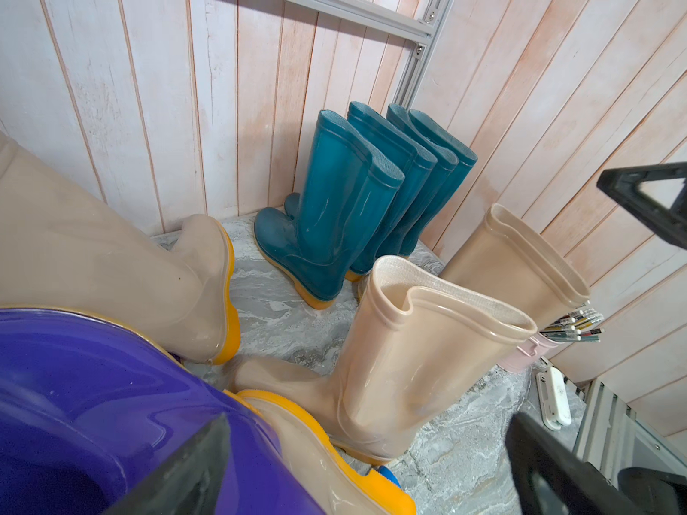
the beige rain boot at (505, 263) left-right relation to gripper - right
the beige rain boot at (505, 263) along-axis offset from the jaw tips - 10.1 inches
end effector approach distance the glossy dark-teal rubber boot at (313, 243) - 14.2 inches
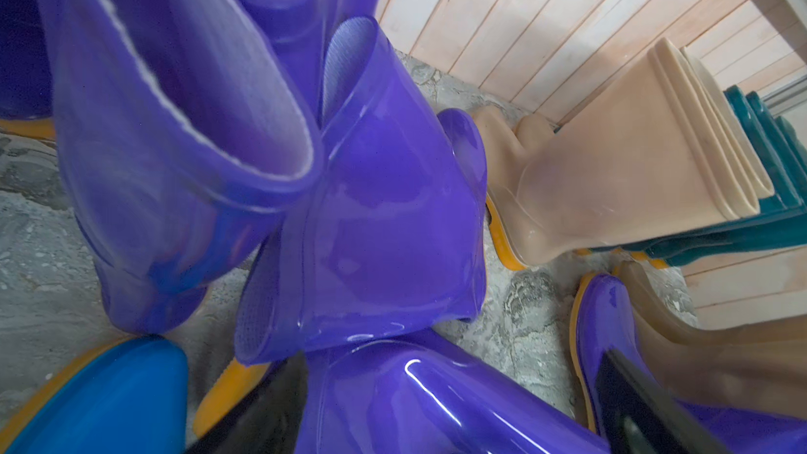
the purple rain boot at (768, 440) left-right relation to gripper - right
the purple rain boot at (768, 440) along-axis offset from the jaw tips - 2.9 inches
